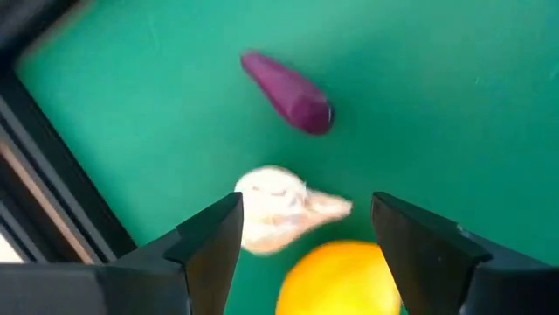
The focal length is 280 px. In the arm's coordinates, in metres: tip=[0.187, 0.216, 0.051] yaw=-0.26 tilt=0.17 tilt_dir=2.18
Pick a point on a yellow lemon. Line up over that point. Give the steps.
Yellow lemon: pixel (338, 283)
Spot straight below the gripper: (312, 169)
Error right in the image ≈ 0.015 m
Error up in the image ≈ -0.046 m
Image right, in the arm's axes = (cos(yaw), sin(yaw)) = (cos(-0.26), sin(-0.26)) = (0.966, -0.257)
Image up, in the arm's axes = (-sin(yaw), cos(yaw)) = (0.257, 0.966)
Move = error right · image right + error up · image up = 0.015 · (0.966, -0.257) + (-0.046) · (0.257, 0.966) = (0.003, -0.048) m
Target = tip + move = (0.187, 0.216) + (0.003, -0.048) = (0.190, 0.168) m
Length of the move = √(0.003² + (-0.048)²) = 0.048 m
Lined up already (within 0.02 m)? 0.048 ≥ 0.02, so no
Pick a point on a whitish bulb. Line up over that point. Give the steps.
Whitish bulb: pixel (288, 209)
Spot straight below the gripper: (312, 169)
Error right in the image ≈ -0.011 m
Error up in the image ≈ -0.017 m
Image right, in the arm's axes = (cos(yaw), sin(yaw)) = (cos(-0.26), sin(-0.26)) = (0.966, -0.257)
Image up, in the arm's axes = (-sin(yaw), cos(yaw)) = (0.257, 0.966)
Move = error right · image right + error up · image up = -0.011 · (0.966, -0.257) + (-0.017) · (0.257, 0.966) = (-0.015, -0.014) m
Target = tip + move = (0.187, 0.216) + (-0.015, -0.014) = (0.172, 0.202) m
Length of the move = √((-0.015)² + (-0.014)²) = 0.021 m
Lined up already (within 0.02 m)? 0.021 ≥ 0.02, so no
